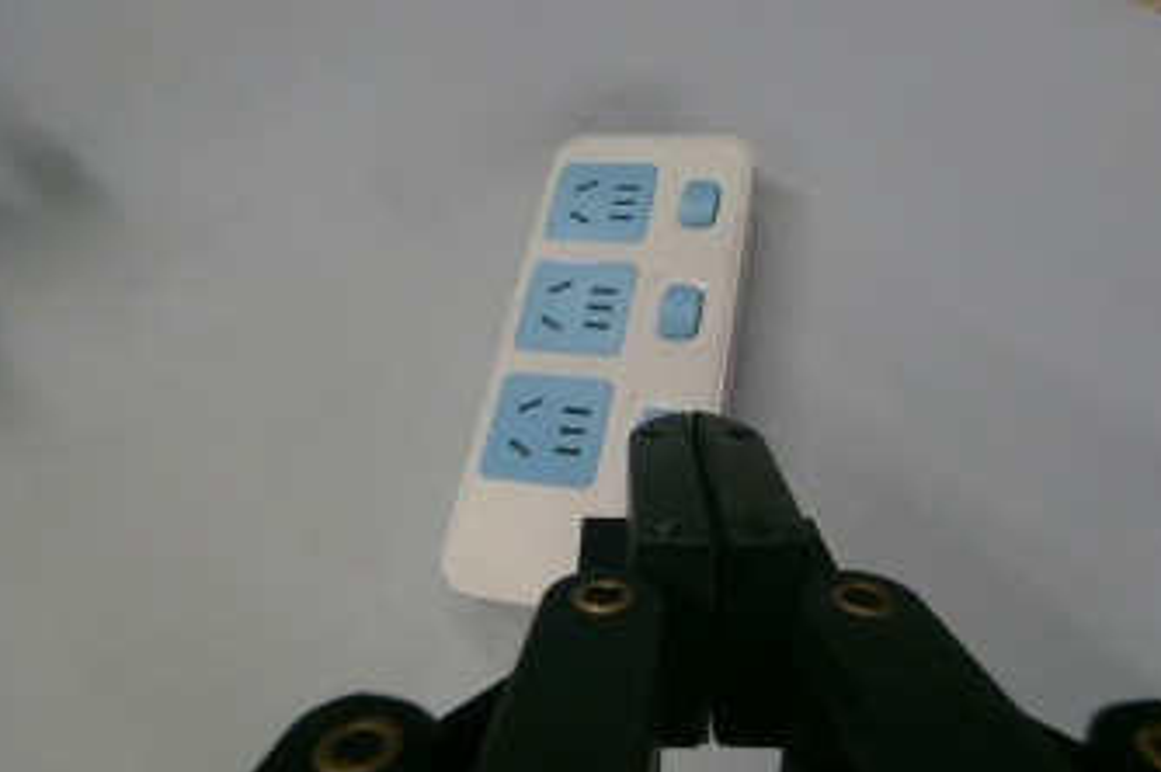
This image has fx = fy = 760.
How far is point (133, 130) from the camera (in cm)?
36.9
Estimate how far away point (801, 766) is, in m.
0.068
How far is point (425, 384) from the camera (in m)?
0.267
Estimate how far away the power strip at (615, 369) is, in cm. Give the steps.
Real size ≈ 7.3 cm
Endpoints: (500, 337), (728, 401)
Size in the image = √((728 − 500)² + (401 − 337)²) = 237 px
Distance = focal length × real size ÷ size in the image = 760 × 7.3 ÷ 237 = 23.4 cm
